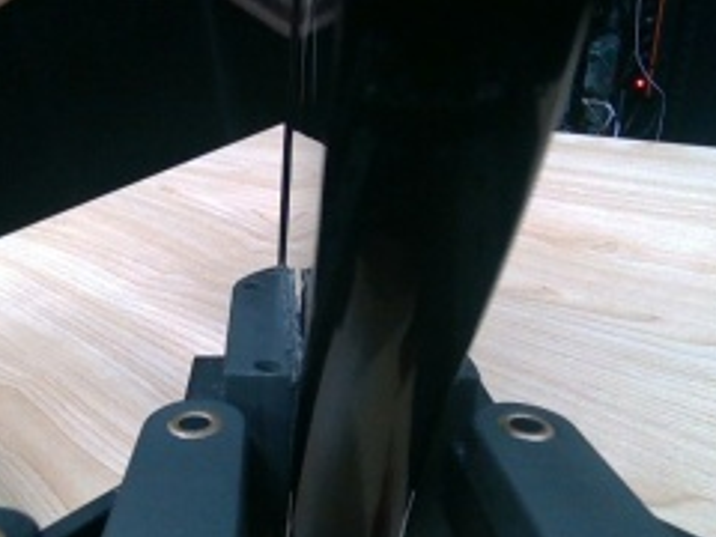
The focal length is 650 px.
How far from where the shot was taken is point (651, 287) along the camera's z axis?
330 millimetres

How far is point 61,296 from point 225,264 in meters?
0.103

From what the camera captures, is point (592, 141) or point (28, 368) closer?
point (28, 368)

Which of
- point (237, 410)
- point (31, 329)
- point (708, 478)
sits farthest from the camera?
point (31, 329)

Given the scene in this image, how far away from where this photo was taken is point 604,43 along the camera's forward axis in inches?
70.77

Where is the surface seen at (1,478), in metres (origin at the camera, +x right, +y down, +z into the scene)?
(-0.143, 0.084, 0.239)

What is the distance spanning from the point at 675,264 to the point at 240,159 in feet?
1.210

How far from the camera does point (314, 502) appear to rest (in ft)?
0.223

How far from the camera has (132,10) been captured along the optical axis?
1.175 meters

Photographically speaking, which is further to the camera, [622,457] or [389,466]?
[622,457]

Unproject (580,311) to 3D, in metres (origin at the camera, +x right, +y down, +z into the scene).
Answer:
(0.101, 0.021, 0.315)

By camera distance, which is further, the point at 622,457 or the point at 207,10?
the point at 207,10

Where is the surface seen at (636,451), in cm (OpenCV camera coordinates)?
(9.5, 6.4, 23.4)

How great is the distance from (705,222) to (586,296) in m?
0.108

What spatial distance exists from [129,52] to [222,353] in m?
1.054

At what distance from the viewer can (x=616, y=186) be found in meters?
0.444

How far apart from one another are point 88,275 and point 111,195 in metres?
0.155

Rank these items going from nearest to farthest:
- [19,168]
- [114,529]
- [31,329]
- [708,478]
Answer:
[114,529]
[708,478]
[31,329]
[19,168]

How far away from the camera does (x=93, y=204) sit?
0.519 meters

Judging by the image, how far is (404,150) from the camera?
0.160 feet

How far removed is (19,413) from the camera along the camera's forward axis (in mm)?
276

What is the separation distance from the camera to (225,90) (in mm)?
1392
